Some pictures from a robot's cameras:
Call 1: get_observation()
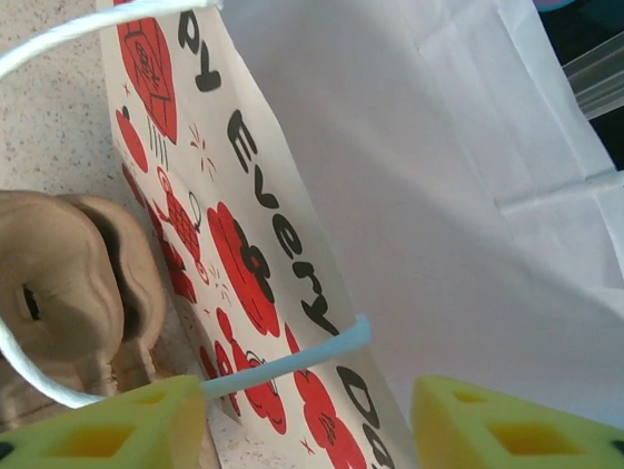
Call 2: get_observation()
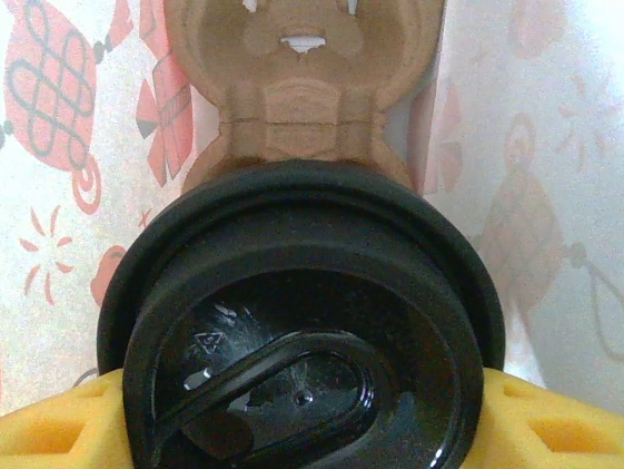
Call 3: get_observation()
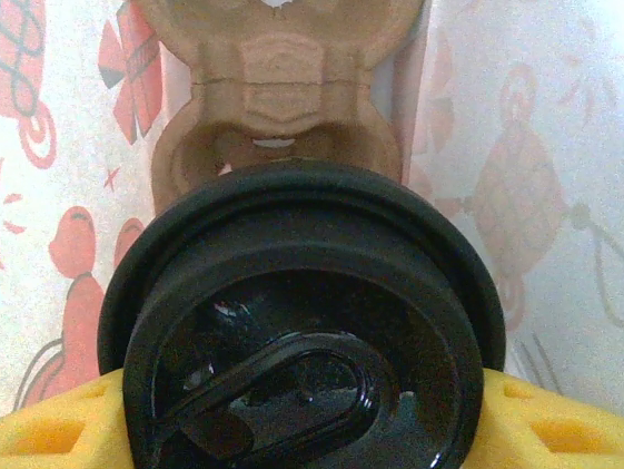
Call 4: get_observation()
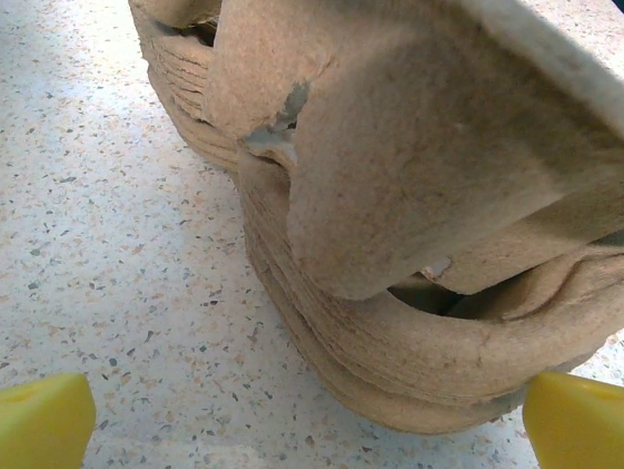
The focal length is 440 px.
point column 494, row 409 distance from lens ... 10.8 cm
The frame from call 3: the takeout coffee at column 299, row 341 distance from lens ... 7.7 cm
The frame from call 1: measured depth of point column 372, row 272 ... 34.9 cm
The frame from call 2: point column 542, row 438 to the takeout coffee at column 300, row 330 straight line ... 4.2 cm
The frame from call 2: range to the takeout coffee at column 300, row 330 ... 7.9 cm
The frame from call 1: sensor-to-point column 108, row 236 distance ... 24.9 cm
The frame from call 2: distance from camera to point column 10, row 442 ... 6.7 cm
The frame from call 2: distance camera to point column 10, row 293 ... 8.6 cm
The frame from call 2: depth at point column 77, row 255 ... 11.2 cm
